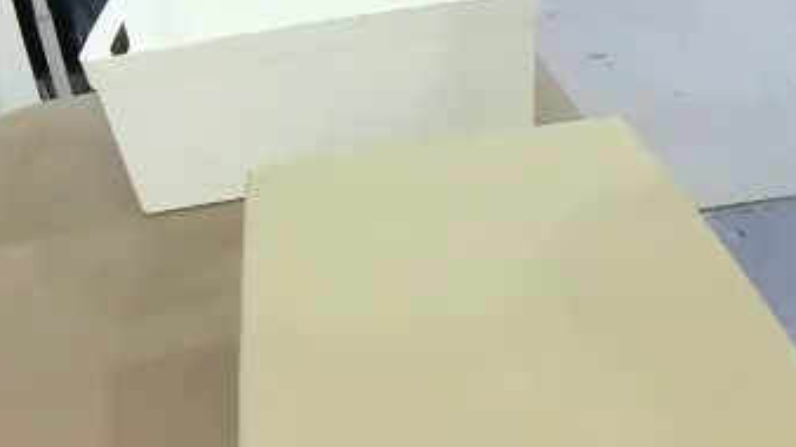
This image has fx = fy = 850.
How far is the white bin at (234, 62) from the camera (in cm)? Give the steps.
Physical span ≈ 33.1 cm
Edge pixels: (102, 99), (537, 16)
Apparent span = √((537 − 102)² + (99 − 16)²) = 443 px
Distance from the camera = focal length × physical span / apparent span = 850 × 33.1 / 443 = 63.5 cm
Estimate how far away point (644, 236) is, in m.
0.380
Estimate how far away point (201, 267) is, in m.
0.607
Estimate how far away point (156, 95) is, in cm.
61.1
